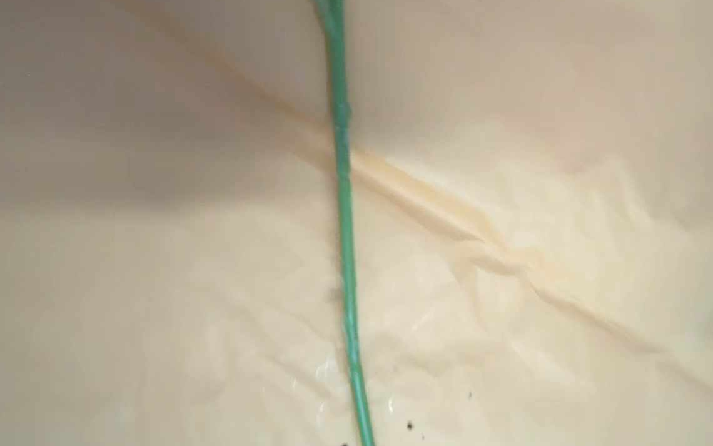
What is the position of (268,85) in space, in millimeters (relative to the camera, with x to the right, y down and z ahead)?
(-26, -40, 141)

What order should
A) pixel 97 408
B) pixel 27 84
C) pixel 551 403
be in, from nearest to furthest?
1. pixel 27 84
2. pixel 97 408
3. pixel 551 403

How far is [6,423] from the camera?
153mm

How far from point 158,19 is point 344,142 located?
0.060 m

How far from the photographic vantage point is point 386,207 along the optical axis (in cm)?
15.5

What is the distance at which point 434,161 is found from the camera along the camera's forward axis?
15.4cm

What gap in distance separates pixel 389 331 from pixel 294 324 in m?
0.036

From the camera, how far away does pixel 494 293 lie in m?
0.171

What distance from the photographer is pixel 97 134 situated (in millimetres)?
140

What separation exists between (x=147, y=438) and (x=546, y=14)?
201 millimetres

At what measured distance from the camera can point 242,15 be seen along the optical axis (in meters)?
0.136

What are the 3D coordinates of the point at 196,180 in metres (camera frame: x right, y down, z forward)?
(-0.048, -0.012, 0.145)

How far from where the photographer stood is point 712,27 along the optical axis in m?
0.168

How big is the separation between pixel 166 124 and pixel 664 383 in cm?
26.1

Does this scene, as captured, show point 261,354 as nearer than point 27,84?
No

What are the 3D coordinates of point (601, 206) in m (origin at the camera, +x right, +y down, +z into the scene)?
(0.111, -0.007, 0.173)

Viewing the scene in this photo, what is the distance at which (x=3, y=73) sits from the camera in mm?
135

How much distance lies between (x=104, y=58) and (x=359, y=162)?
0.075 metres

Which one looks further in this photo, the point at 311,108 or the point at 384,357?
the point at 384,357

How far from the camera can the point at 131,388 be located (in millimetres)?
156

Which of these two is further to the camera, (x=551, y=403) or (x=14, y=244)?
(x=551, y=403)

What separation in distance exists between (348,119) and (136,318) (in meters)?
0.091

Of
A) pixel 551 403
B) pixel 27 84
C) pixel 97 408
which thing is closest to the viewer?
pixel 27 84
